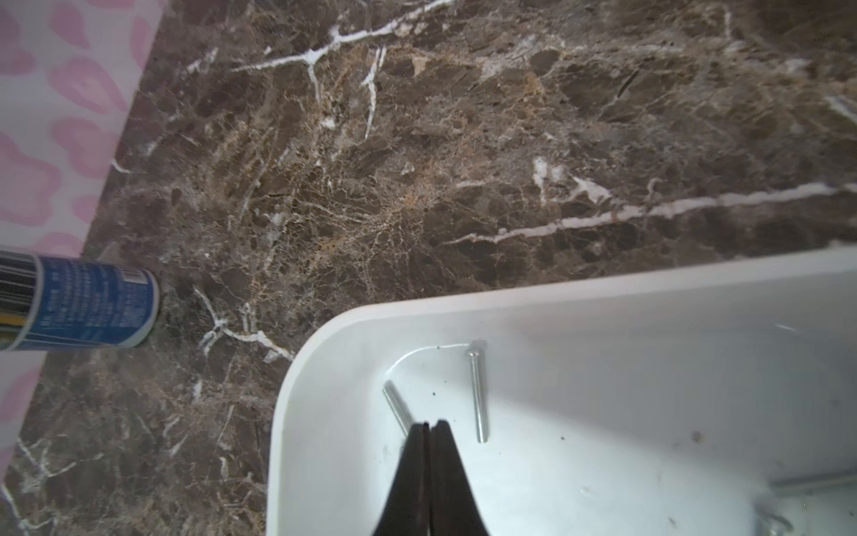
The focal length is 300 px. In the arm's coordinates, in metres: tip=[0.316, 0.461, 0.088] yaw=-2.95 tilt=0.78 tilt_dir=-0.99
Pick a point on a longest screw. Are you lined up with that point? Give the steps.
Longest screw: pixel (474, 352)
Going straight down, the gripper lands at: (474, 405)
Offset right in the image ≈ 0.002 m
Offset up in the image ≈ 0.025 m
Image right, in the arm's axes = (cos(yaw), sin(yaw)) = (cos(-2.95), sin(-2.95)) = (-0.982, -0.190)
Image up, in the arm's axes = (-sin(yaw), cos(yaw)) = (0.190, -0.982)
Move = offset right × image right + offset up × image up = 0.002 × (-0.982, -0.190) + 0.025 × (0.190, -0.982) = (0.003, -0.025) m
Goal = tip + move = (0.316, 0.461) + (0.003, -0.025) = (0.319, 0.436) m
Length of the move = √(0.003² + (-0.025)²) = 0.025 m
Lined up (within 0.02 m)? 0.025 ≥ 0.02, so no
